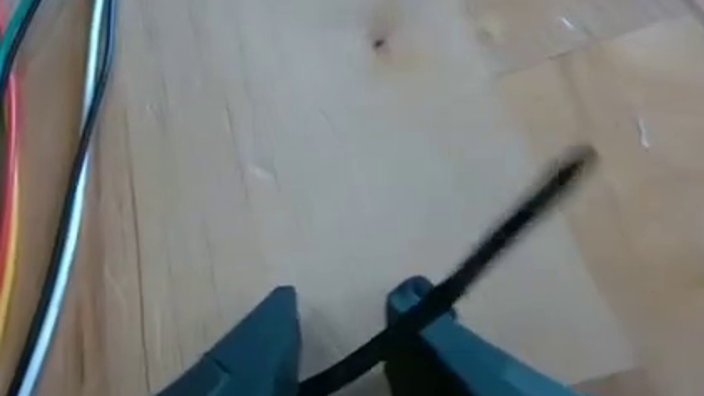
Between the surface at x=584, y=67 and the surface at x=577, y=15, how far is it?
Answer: 14 millimetres.
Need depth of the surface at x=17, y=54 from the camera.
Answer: 159 millimetres.
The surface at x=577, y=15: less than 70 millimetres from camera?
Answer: Nope.
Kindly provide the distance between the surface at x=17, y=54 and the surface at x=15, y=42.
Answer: 3 millimetres.
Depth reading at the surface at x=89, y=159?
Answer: 136 millimetres.
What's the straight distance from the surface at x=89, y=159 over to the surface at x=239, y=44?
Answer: 50 millimetres.
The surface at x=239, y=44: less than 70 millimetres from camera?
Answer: Nope.
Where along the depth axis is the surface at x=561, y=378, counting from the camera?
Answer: 95 millimetres.
